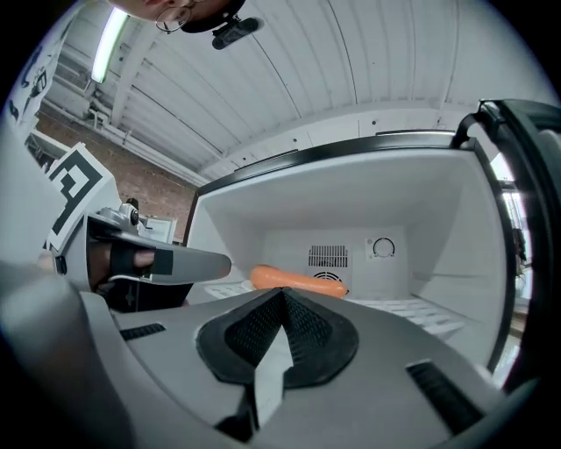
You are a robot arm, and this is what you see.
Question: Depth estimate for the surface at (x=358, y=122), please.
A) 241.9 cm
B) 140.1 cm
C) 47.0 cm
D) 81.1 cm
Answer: B

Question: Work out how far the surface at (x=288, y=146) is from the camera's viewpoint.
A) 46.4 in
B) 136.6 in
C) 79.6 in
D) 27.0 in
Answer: C

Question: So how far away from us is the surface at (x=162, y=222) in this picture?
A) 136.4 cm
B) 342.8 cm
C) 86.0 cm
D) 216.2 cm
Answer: A

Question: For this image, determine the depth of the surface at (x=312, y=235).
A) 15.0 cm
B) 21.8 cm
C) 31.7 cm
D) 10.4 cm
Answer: C

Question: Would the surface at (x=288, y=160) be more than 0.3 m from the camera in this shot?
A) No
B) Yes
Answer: A

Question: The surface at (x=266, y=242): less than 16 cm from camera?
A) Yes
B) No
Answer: B

